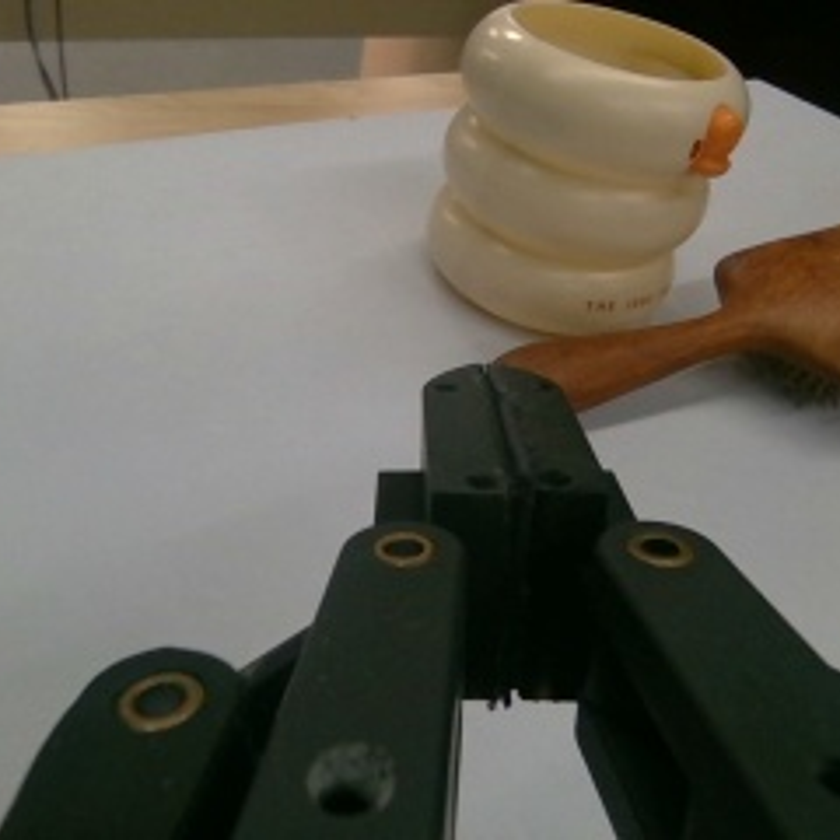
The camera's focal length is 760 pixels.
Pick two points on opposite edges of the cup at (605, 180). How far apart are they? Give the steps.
Real size ≈ 9.7 cm
Opposite edges: (448, 128), (701, 212)
Apparent size = sqrt((701 - 448)^2 + (212 - 128)^2) = 267 px
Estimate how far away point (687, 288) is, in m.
0.349
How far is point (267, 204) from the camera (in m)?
0.341
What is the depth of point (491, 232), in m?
0.283
